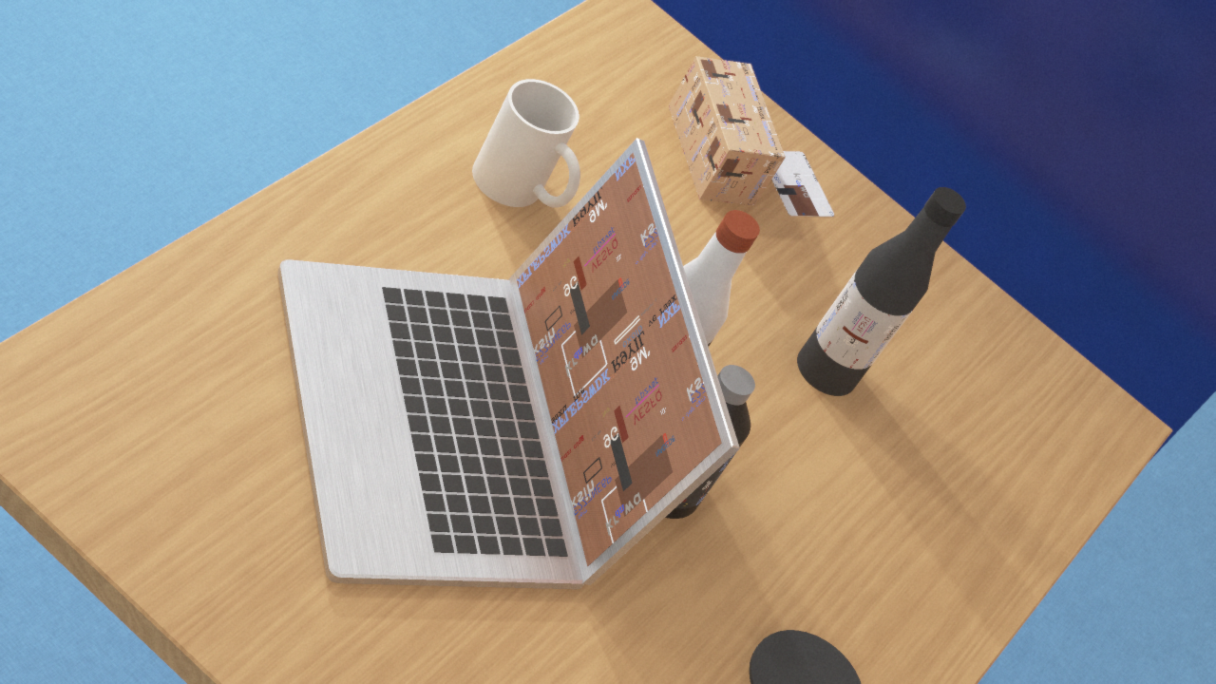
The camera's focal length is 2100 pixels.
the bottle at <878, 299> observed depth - 1.80 m
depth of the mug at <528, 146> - 1.83 m
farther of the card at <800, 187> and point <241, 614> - the card at <800, 187>
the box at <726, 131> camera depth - 1.96 m
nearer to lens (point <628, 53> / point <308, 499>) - point <308, 499>
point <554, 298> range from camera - 1.75 m
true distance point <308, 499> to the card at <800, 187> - 0.69 m
